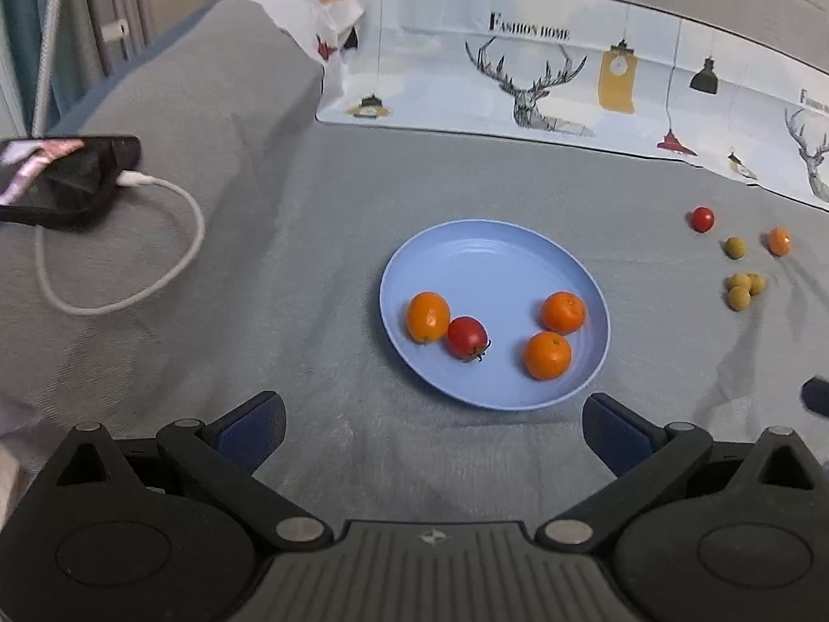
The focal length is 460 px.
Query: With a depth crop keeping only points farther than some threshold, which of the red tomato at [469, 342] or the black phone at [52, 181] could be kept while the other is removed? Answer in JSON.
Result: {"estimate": "the red tomato"}
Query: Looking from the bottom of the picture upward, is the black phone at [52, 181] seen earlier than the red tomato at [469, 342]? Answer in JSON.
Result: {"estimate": "no"}
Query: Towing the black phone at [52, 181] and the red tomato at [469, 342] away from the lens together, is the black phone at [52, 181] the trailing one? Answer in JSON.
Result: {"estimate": "yes"}
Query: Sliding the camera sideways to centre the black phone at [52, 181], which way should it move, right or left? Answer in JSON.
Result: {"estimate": "left"}
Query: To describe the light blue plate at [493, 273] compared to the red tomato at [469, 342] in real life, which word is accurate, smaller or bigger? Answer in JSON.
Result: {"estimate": "bigger"}
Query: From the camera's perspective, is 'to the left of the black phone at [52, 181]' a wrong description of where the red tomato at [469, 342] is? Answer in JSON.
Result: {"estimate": "yes"}
